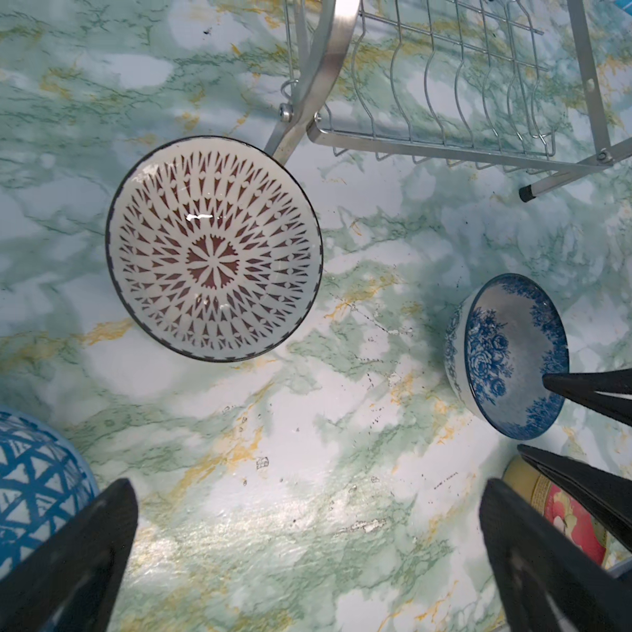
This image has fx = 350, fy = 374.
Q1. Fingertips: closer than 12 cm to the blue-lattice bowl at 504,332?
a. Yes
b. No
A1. b

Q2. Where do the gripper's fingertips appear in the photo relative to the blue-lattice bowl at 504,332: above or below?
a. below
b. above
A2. a

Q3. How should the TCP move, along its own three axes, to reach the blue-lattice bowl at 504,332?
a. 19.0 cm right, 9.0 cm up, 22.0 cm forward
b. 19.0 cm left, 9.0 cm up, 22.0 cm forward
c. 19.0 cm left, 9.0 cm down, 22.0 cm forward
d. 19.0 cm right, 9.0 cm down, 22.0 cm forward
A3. d

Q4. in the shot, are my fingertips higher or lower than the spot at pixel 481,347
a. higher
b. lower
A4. b

